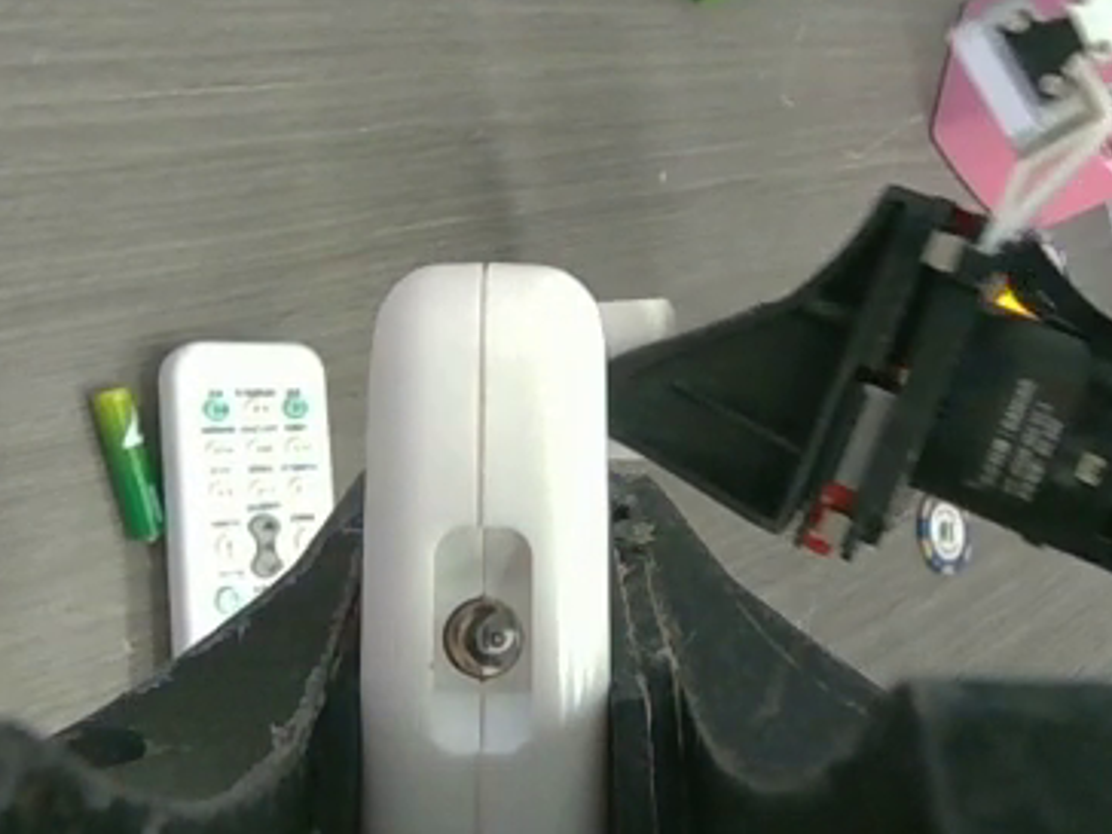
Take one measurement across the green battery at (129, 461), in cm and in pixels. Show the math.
Physical span ≈ 4.4 cm
Edge pixels: (111, 388), (149, 542)
Apparent span = √((149 − 111)² + (542 − 388)²) = 159 px
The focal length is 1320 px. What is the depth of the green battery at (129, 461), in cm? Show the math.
Distance from the camera = focal length × physical span / apparent span = 1320 × 4.4 / 159 = 36.5 cm
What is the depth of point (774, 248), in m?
0.58
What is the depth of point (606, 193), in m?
0.52
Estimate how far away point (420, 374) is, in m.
0.09
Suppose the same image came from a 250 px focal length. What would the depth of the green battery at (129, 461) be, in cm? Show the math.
Distance from the camera = focal length × physical span / apparent span = 250 × 4.4 / 159 = 6.9 cm
